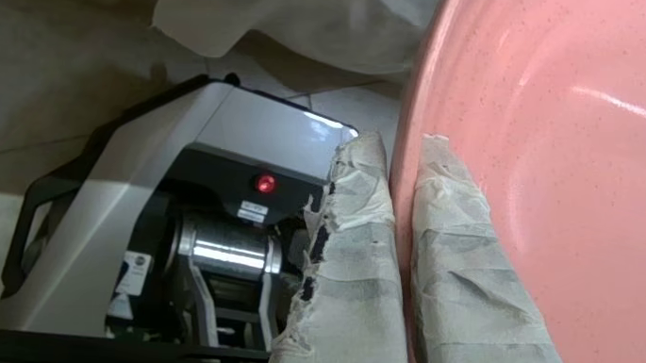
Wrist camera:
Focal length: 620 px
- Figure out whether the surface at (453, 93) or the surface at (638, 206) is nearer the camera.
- The surface at (453, 93)
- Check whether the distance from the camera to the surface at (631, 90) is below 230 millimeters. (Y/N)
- Y
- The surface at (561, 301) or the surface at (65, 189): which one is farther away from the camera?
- The surface at (65, 189)
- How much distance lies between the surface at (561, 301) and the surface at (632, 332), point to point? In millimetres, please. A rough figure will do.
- Around 26 millimeters
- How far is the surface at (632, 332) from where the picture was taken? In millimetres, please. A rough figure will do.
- Around 170 millimeters
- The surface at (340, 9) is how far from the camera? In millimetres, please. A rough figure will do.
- Around 657 millimeters
